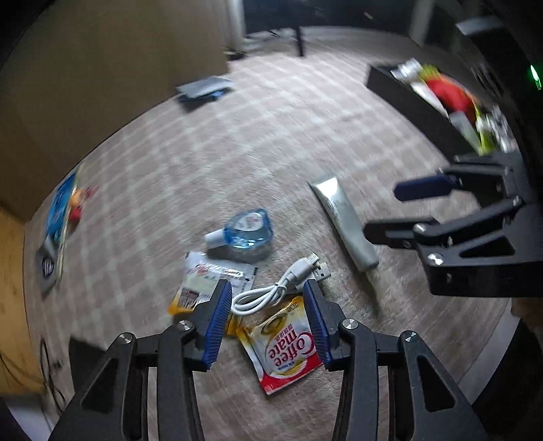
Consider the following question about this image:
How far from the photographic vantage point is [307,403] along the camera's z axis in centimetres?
11.9

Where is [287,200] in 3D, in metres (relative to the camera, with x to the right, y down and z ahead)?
(0.017, -0.026, 0.184)

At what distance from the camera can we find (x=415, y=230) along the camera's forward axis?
90mm

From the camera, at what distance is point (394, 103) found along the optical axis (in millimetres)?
231

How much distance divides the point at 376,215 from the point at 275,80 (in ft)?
0.842

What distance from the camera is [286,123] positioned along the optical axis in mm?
223

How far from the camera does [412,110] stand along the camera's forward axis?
209mm

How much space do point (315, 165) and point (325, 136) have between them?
4.7 cm

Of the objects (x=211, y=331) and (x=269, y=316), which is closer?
(x=211, y=331)

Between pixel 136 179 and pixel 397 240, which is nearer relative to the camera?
pixel 397 240

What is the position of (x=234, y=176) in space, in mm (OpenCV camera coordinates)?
(-33, -52, 197)

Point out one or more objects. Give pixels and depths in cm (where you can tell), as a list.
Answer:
- blue flat bottle (244, 231): 15.7 cm
- yellow-white sachet (207, 278): 15.6 cm
- Coffee mate sachet (288, 343): 13.3 cm
- white USB cable (272, 292)

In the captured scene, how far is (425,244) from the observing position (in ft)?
0.269

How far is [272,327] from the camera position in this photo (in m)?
0.136

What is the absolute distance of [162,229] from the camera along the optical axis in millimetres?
181

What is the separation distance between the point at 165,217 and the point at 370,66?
1.164ft

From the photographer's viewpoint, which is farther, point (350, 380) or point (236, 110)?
point (236, 110)

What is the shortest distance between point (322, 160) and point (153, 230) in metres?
0.181
